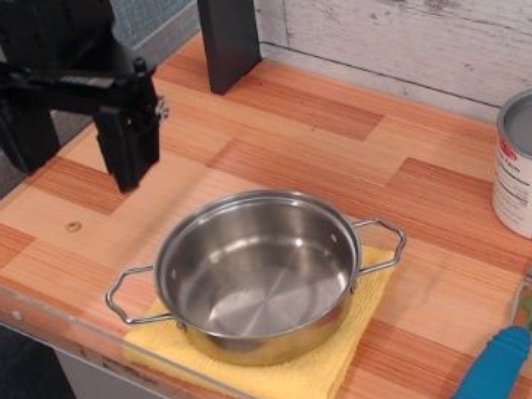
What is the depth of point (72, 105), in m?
0.400
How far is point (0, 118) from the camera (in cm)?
40.7
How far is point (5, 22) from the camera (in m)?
0.369
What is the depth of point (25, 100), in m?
0.408
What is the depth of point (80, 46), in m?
0.388
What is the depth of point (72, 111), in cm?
40.3
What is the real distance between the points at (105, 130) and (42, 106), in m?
0.040
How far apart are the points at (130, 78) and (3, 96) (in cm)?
7.3
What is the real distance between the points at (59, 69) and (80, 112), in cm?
2.7
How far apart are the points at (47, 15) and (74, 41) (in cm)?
2.1
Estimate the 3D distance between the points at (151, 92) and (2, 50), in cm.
7.0
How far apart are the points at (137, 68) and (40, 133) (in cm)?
8.9
